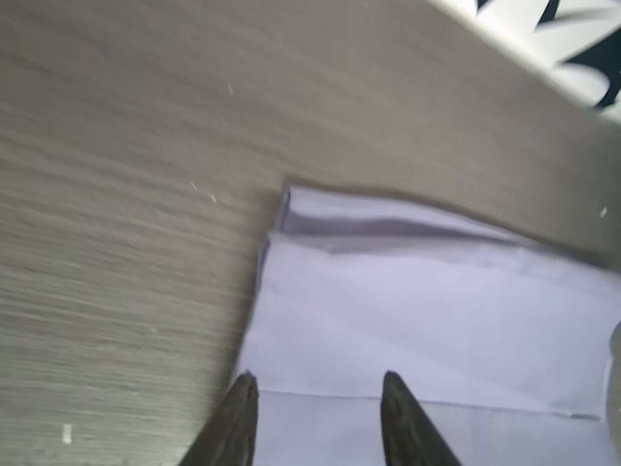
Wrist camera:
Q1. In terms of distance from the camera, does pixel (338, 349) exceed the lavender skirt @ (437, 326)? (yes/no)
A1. No.

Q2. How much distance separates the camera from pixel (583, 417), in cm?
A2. 32.5 cm.

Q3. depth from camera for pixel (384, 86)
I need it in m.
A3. 0.262 m.

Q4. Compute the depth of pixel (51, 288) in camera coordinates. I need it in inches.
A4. 6.9 in.

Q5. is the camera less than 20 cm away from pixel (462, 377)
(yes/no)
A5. No.

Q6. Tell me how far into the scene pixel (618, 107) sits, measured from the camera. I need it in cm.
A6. 39.5 cm.

